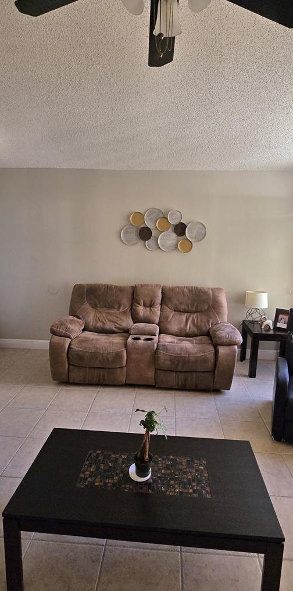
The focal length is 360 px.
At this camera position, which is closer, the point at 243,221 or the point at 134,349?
the point at 134,349

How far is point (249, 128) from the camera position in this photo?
346cm

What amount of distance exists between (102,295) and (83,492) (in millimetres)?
2935

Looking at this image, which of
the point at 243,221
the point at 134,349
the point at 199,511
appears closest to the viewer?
the point at 199,511

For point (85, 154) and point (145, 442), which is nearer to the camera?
point (145, 442)

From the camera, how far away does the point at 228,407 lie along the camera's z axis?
351 cm

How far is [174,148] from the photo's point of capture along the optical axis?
397cm

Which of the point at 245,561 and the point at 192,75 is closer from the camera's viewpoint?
the point at 245,561

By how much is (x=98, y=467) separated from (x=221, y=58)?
275 centimetres

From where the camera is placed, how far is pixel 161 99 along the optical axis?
3.07m

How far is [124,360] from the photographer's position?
12.5 ft

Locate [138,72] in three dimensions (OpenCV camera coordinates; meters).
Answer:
(-0.06, -1.69, 2.73)

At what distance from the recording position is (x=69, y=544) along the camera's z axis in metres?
1.98

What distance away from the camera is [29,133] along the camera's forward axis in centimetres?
369

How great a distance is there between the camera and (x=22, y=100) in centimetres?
309

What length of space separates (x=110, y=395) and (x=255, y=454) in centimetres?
152

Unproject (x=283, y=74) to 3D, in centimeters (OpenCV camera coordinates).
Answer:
(100, -161, 262)

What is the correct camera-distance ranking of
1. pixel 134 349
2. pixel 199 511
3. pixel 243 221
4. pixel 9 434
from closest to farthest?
pixel 199 511 < pixel 9 434 < pixel 134 349 < pixel 243 221

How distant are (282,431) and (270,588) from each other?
143 centimetres

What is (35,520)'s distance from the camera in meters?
1.61

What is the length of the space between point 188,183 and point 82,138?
56.0 inches

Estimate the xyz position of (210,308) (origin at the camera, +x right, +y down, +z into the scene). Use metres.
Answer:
(0.78, 0.16, 4.40)

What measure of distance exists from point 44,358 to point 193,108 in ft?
11.0
